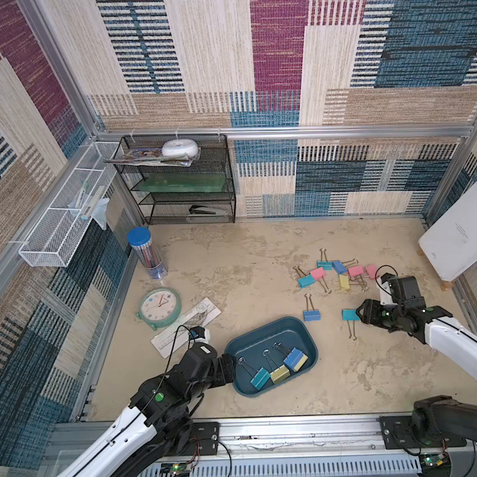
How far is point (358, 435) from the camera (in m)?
0.77
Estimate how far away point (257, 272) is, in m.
1.07
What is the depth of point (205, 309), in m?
0.97
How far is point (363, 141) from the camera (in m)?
1.02
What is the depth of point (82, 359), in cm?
88.4
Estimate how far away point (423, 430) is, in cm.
67.1
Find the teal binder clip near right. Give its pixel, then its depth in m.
(263, 374), 0.827 m
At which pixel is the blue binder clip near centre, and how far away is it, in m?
(296, 360), 0.828 m
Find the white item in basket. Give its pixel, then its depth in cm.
(99, 213), 79.1 cm
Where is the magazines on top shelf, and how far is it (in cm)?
(171, 154), 88.4 cm
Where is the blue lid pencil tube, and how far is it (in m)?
(140, 239), 0.914 m
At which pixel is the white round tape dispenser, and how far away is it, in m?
(176, 147), 0.912 m
